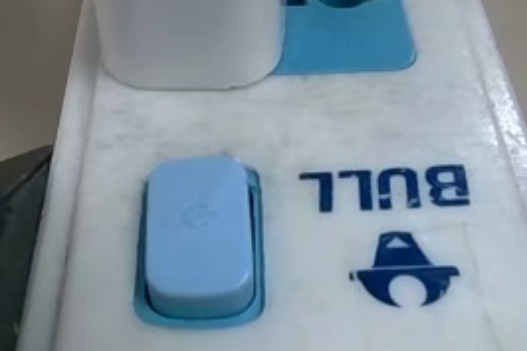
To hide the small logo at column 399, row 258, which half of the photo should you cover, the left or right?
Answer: right
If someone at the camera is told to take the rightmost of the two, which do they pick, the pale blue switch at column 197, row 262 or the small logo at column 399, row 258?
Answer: the small logo
